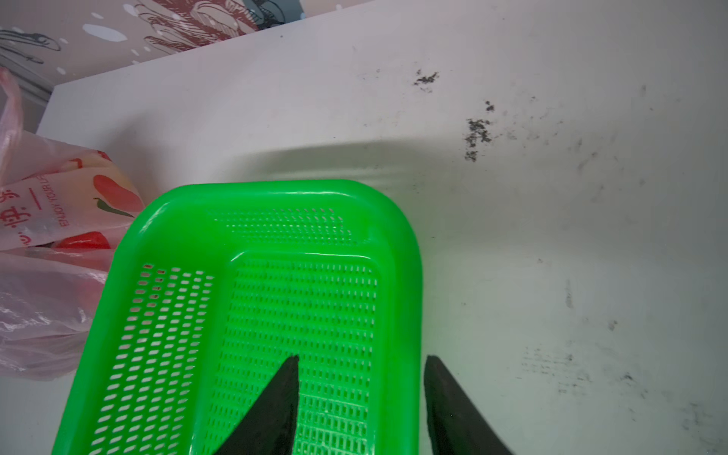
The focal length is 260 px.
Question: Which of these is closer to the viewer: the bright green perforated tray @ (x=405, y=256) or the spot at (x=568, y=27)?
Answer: the bright green perforated tray @ (x=405, y=256)

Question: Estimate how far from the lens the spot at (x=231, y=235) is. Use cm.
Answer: around 27.6 centimetres

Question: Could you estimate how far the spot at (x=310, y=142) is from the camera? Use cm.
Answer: around 32.7 centimetres

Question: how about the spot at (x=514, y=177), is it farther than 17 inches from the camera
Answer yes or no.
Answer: no

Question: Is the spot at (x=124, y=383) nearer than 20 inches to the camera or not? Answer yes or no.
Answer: yes

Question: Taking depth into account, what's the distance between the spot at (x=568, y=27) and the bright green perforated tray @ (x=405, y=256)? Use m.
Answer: around 0.310 metres

